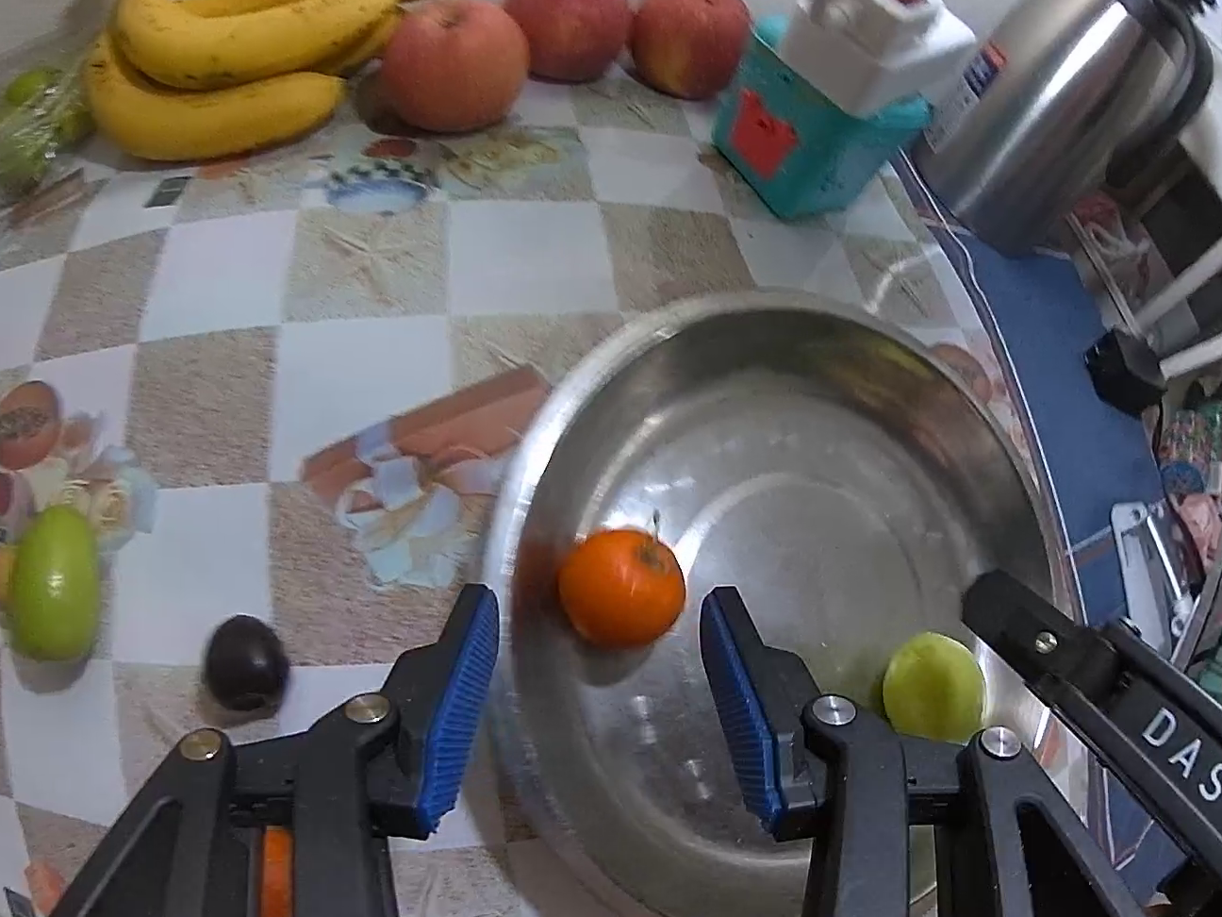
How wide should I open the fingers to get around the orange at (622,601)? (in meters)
About 0.035 meters.
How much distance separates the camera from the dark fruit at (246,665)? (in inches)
About 5.2 inches.
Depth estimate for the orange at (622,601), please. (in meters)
About 0.154 meters.
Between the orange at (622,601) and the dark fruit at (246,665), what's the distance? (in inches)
About 4.3 inches.
